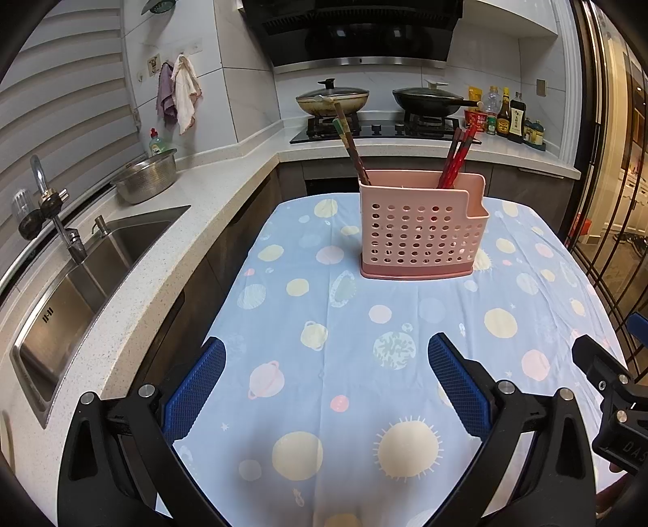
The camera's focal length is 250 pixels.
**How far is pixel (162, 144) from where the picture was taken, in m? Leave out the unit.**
0.758

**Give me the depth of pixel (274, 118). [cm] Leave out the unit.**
112.5

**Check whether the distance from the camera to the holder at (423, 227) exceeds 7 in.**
yes

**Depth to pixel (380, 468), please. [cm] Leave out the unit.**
17.0

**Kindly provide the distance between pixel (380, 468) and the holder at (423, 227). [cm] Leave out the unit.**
28.0

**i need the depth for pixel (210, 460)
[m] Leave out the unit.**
0.179

